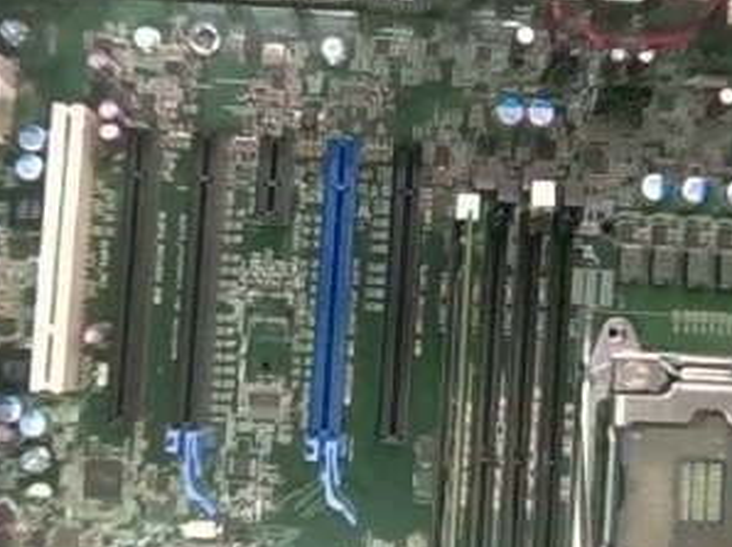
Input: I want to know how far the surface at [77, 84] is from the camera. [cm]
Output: I'd estimate 30.6 centimeters.
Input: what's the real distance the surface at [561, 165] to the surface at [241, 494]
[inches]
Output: roughly 5.5 inches
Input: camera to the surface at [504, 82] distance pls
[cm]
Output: It's roughly 30.1 centimeters from the lens.
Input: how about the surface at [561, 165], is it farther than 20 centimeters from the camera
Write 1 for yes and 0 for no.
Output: 1
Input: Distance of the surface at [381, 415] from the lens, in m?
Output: Its depth is about 0.289 meters.
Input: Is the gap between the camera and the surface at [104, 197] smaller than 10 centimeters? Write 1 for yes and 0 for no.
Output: 0
